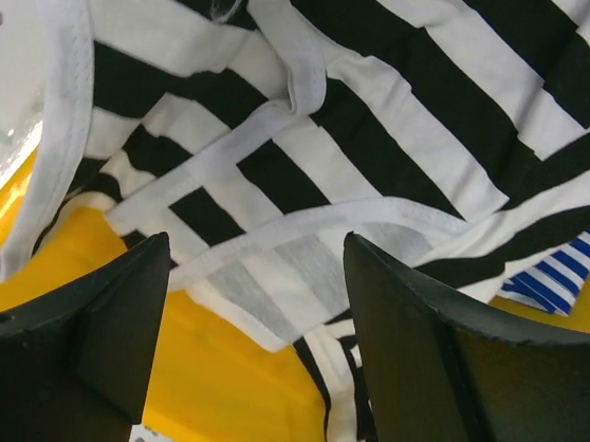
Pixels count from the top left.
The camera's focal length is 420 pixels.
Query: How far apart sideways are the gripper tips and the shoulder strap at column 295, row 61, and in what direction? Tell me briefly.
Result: Just about 1.4 cm right.
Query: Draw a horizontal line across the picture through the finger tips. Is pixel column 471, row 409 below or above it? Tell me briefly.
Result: Pixel column 471, row 409 appears below the finger tips in the picture.
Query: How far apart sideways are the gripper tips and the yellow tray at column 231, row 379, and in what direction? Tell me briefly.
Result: Just about 1.5 cm left.
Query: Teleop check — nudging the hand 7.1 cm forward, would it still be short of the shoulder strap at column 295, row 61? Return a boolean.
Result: False
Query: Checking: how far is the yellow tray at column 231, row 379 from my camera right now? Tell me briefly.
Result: 22.9 cm or so.
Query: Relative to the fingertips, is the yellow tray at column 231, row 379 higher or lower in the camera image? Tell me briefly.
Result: The yellow tray at column 231, row 379 is lower in the camera image.
